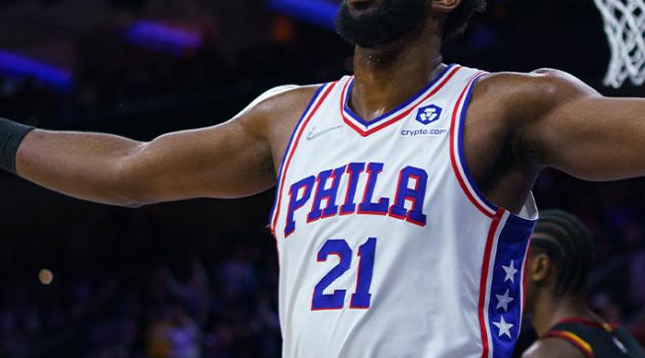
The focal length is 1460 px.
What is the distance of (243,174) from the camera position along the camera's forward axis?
347cm

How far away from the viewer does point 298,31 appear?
23825 millimetres

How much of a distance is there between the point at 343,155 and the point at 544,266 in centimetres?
154

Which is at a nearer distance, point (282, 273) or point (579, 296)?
point (282, 273)

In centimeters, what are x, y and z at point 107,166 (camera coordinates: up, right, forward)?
(3, -52, 356)

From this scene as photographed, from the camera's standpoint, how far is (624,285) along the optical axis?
15.7m

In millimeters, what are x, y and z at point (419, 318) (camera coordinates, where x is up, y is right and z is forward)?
(-280, 194, 2923)

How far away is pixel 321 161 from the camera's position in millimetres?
3148

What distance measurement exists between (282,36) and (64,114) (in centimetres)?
418

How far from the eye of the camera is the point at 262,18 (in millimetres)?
23842

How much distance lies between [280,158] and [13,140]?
2.43 feet

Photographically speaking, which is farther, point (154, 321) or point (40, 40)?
point (40, 40)

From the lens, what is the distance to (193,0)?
23.2m

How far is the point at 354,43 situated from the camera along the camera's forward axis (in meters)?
3.30

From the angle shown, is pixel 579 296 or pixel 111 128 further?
pixel 111 128

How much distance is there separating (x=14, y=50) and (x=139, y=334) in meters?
9.07

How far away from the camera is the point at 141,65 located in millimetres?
23924

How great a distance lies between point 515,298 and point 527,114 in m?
0.39

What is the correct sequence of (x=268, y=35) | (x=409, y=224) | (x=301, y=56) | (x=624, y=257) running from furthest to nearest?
(x=268, y=35)
(x=301, y=56)
(x=624, y=257)
(x=409, y=224)

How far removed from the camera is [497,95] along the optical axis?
3077 millimetres

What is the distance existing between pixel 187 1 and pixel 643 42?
56.5 feet

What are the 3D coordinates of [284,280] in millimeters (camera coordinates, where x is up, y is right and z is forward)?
(-219, -81, 3140)

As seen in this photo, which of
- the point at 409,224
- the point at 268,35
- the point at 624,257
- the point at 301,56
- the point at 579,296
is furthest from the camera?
the point at 268,35
